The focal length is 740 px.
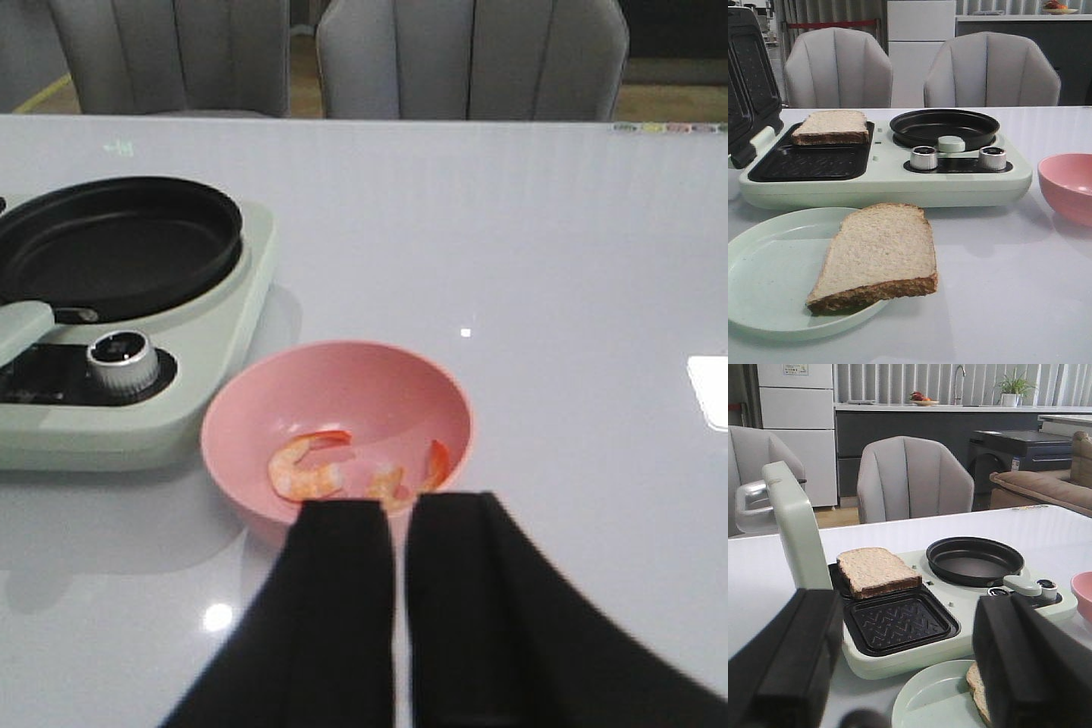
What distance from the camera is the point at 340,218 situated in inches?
25.71

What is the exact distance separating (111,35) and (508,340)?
4.621ft

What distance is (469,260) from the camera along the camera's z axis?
592mm

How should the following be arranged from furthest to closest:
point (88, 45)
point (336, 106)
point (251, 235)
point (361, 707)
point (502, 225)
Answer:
point (88, 45) → point (336, 106) → point (502, 225) → point (251, 235) → point (361, 707)

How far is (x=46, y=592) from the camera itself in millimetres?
365

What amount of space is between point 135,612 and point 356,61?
1019 millimetres

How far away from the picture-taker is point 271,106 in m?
1.675

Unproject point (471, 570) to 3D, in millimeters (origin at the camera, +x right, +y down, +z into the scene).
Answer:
(13, 25, 91)

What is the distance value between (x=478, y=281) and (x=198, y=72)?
4.421 feet

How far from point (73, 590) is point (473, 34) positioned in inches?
43.65

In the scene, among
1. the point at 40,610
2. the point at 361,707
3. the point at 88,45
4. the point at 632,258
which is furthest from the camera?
the point at 88,45

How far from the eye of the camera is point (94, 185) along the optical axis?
0.538 metres

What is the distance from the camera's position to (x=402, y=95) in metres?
1.246

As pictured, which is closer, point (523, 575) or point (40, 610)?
point (523, 575)

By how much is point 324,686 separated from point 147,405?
0.321 m

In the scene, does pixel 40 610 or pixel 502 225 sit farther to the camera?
pixel 502 225

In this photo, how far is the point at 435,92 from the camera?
124.6cm

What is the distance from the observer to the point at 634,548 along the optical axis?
14.69 inches

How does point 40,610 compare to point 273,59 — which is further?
point 273,59

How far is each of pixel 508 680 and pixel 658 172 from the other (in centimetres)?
72.6

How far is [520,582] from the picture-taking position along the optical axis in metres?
0.084

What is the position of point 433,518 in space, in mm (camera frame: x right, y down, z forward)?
(10, 21, 104)

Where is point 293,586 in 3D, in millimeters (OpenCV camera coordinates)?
(-8, 27, 91)
